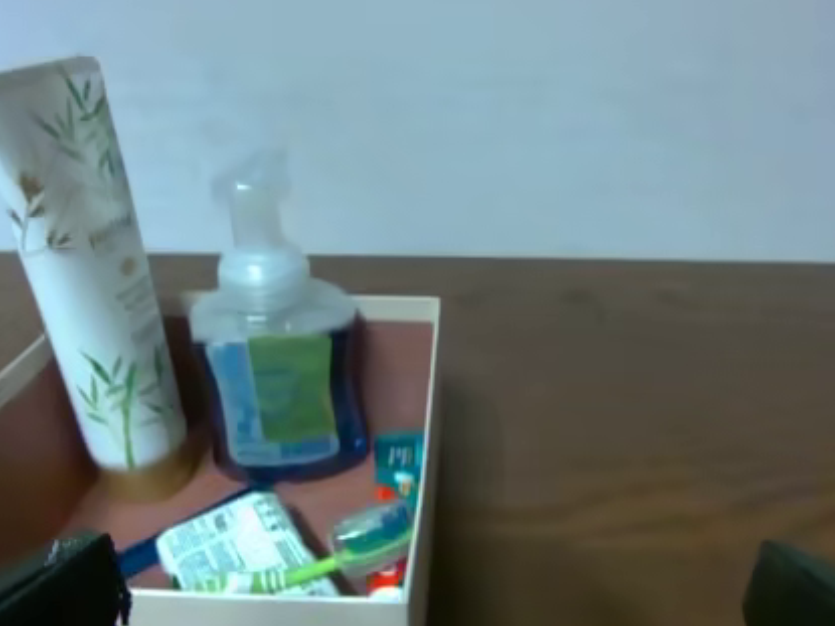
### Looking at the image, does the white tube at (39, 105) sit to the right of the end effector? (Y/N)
N.

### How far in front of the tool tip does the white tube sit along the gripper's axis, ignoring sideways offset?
188 millimeters.

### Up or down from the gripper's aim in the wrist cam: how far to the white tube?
Up by 54 millimeters.

